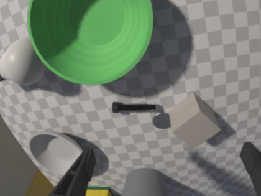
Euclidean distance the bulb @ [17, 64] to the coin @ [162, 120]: 6.3 in
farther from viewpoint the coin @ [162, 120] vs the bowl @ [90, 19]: The coin
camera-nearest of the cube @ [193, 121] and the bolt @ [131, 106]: The cube
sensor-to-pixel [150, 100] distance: 8.0 in
